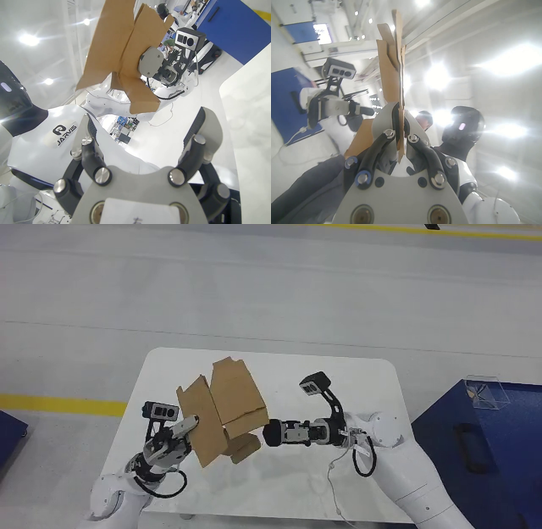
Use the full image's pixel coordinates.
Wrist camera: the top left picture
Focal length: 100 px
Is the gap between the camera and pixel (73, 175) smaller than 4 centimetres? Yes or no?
no
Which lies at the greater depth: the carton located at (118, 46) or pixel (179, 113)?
My answer is pixel (179, 113).
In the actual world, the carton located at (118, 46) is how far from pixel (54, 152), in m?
roughly 0.33 metres
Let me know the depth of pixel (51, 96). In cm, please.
I'd estimate 420 centimetres.
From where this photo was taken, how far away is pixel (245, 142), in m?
Roughly 0.31 metres.
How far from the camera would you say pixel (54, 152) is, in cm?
26 centimetres or so.
